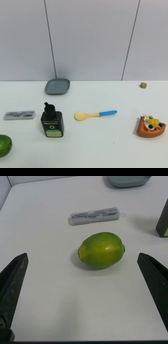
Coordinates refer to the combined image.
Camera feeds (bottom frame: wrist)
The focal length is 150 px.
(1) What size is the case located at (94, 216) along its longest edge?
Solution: 13.1 cm
